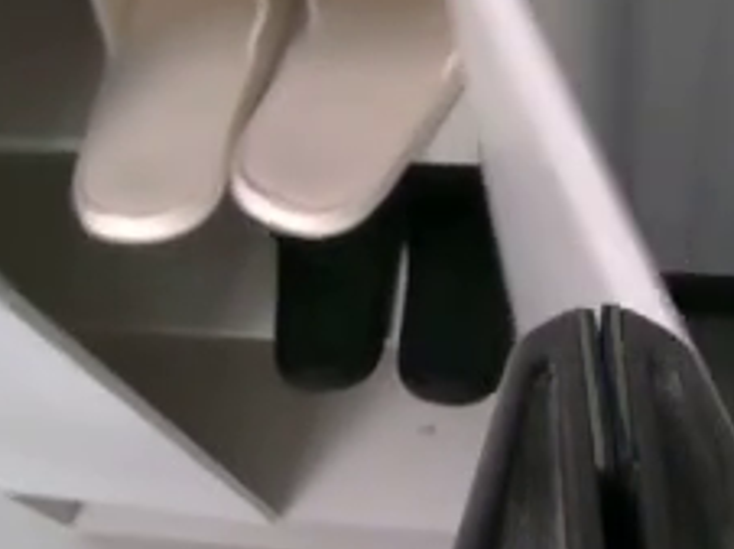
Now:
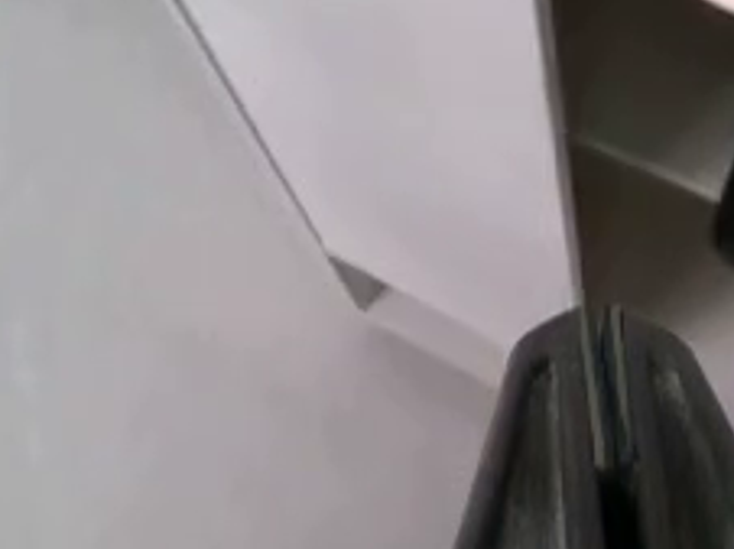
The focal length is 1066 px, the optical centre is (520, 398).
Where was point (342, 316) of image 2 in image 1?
[57, 537]
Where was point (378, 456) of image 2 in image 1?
out of view
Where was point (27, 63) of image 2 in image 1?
out of view
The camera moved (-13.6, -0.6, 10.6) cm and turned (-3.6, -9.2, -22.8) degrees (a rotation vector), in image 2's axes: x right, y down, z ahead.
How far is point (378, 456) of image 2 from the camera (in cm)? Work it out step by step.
In image 1: out of view, so can't triangulate
Depth: about 105.3 cm
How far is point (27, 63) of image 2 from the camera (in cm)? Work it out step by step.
In image 1: out of view, so can't triangulate
Depth: about 126.2 cm
